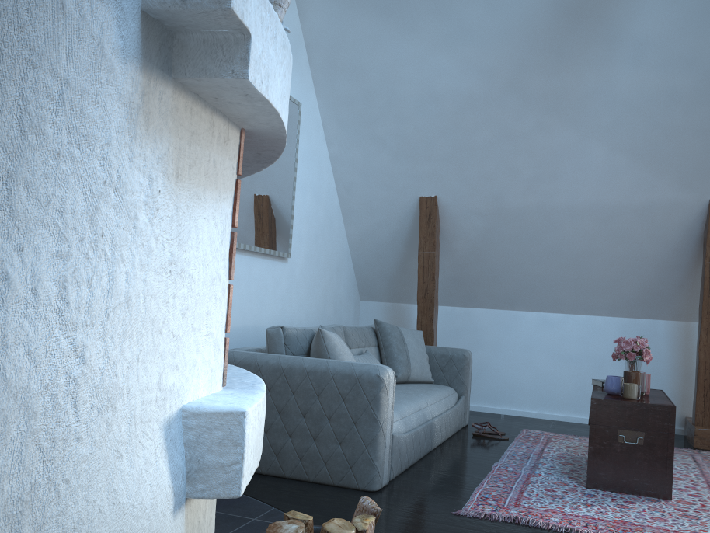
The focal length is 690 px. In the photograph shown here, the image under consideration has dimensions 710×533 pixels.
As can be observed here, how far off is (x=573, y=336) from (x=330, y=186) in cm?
253

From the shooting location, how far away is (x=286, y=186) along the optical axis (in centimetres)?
509

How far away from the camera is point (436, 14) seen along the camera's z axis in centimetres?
492

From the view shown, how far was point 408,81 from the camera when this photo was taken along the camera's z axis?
529cm

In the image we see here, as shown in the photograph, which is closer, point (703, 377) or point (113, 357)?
point (113, 357)

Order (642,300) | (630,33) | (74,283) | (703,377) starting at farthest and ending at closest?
(642,300) → (703,377) → (630,33) → (74,283)

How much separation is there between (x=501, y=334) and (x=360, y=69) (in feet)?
8.86

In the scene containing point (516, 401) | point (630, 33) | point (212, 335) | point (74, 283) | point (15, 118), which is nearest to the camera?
point (15, 118)

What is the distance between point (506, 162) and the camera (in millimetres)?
5440

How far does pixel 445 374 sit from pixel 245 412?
13.2 ft

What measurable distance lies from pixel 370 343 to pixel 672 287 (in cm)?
259

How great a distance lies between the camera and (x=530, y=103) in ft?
16.7

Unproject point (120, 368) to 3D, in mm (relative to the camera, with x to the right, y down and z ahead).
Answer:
(-450, 196, 1323)

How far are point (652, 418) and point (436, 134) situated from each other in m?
2.78

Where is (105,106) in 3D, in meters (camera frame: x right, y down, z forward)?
(-0.47, -0.30, 1.29)

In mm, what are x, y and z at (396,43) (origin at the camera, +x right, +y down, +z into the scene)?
(309, -1657, 5132)

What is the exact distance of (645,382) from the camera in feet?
13.1

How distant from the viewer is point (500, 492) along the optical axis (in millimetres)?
3479

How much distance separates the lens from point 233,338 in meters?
4.53

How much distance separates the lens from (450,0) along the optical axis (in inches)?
190

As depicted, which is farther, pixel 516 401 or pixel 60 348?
pixel 516 401

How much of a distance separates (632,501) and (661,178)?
2.62 meters

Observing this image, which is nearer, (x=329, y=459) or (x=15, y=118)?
(x=15, y=118)
